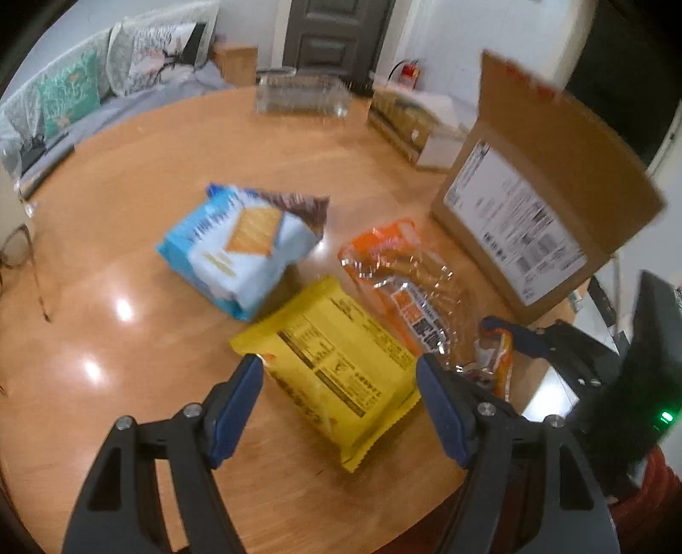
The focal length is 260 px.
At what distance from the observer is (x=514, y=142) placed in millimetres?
139

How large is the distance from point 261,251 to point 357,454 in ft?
0.402

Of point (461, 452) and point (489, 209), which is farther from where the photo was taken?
point (489, 209)

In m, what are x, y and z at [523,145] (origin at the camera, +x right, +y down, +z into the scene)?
(0.131, -0.103, 0.132)

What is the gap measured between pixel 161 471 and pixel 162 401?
45mm

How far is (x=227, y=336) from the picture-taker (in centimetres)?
15.1

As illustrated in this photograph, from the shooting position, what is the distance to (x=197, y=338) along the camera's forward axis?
146 mm

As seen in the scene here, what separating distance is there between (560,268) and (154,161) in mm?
432

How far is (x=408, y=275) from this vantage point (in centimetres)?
19.5

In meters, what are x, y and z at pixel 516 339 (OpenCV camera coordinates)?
(0.133, 0.038, 0.162)

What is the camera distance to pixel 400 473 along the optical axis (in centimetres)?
12.4

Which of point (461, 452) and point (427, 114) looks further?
point (427, 114)

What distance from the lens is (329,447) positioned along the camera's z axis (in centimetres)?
12.8

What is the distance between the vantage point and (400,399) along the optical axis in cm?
13.5

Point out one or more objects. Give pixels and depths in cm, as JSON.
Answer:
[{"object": "round worktop", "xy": [128, 180], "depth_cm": 21.1}, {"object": "yellow packet", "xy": [336, 362], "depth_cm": 14.0}]

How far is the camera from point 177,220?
0.192 metres

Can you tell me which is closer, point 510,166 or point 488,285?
point 510,166

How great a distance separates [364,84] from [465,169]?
40.0 cm
